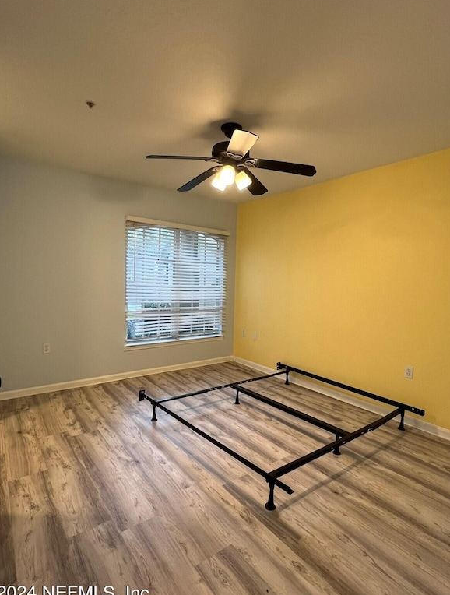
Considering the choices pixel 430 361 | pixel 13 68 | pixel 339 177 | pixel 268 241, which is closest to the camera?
pixel 13 68

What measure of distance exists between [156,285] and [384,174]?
2.96 metres

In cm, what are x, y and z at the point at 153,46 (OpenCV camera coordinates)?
(-36, -129, 156)

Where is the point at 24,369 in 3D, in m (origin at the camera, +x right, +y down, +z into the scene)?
(-2.14, 0.76, 3.32)

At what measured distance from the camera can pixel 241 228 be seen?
15.8ft

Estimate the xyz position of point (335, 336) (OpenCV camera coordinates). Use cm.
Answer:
(128, 45, 353)

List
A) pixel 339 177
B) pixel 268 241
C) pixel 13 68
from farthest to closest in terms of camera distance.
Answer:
pixel 268 241
pixel 339 177
pixel 13 68

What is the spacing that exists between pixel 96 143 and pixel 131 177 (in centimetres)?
91

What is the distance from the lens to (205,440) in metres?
2.55

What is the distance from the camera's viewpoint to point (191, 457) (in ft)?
7.52

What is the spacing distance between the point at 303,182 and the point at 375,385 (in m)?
2.42

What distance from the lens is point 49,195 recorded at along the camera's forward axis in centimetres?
336

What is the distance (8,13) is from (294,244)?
10.7 feet

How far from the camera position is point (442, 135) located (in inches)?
93.2

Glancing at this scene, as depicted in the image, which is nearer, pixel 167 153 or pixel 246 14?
pixel 246 14

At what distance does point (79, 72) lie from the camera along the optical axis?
5.82ft

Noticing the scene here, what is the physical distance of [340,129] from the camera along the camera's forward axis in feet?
7.67

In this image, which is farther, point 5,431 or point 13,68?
point 5,431

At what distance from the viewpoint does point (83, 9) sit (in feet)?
4.48

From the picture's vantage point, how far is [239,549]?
1.53 metres

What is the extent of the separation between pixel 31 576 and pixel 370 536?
1.63m

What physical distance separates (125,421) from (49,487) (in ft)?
2.95

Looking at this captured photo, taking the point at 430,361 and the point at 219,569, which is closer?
the point at 219,569
